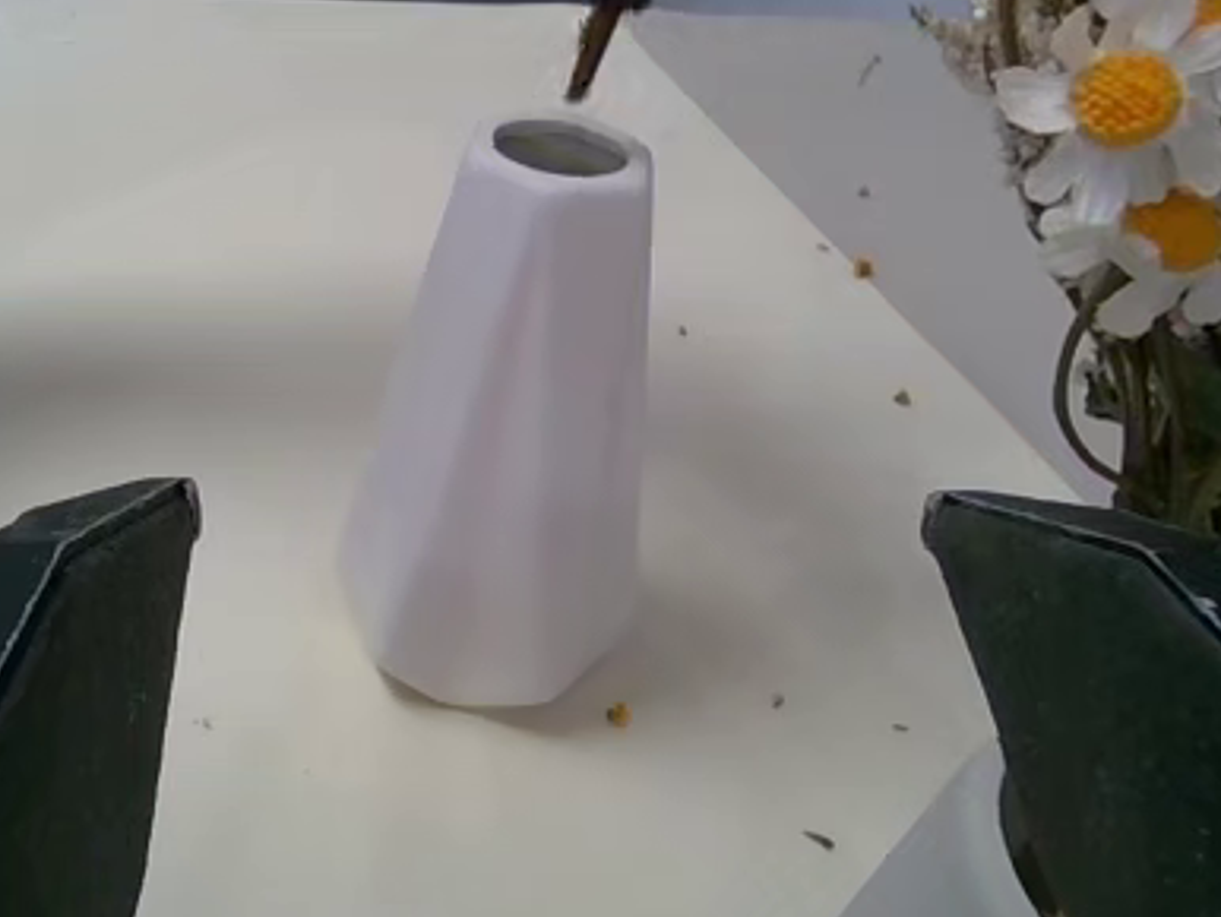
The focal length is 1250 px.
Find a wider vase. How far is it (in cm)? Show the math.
Pixel: (491, 526)
Endpoints: (484, 704), (507, 120)
Apparent size = sqrt((507 - 484)^2 + (704 - 120)^2) = 584 px
Real size ≈ 14.6 cm
Distance from the camera = focal length * real size / apparent size = 1250 * 14.6 / 584 = 31.2 cm
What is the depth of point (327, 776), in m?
0.317
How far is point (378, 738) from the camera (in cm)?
32.9
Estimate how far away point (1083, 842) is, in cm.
8.1
